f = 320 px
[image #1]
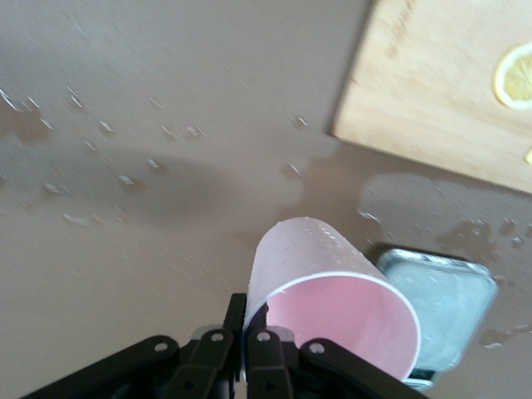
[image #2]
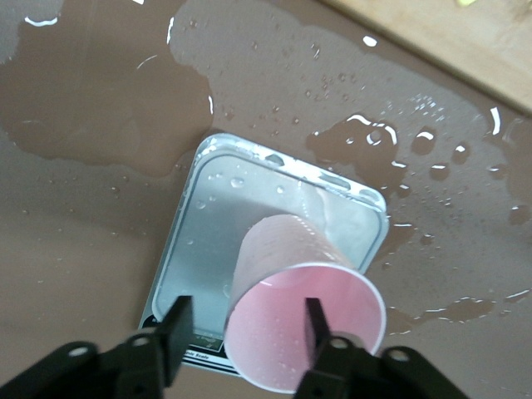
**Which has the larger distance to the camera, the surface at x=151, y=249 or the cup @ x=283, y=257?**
surface at x=151, y=249

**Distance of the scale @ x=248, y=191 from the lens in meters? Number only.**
0.212

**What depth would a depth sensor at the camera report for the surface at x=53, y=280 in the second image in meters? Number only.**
0.265

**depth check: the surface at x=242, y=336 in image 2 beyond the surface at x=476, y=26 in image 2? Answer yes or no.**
No.

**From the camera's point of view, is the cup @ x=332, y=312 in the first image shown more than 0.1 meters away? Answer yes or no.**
Yes.

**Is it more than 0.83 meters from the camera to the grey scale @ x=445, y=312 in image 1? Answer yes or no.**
No.

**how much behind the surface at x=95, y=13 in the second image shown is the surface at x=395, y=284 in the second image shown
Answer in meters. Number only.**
0.092

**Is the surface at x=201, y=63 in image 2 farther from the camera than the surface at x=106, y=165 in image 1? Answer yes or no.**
No.

